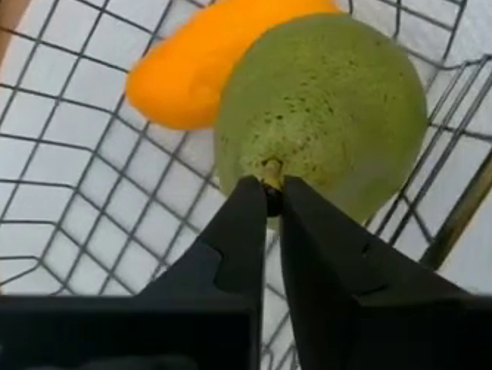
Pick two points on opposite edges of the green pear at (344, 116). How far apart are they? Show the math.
True size ≈ 6.5 cm
Edges: (224, 91), (424, 133)
Size in the image = √((424 − 224)² + (133 − 91)²) = 204 px
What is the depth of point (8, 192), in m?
0.335
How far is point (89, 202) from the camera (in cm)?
30.6
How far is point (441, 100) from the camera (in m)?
0.226
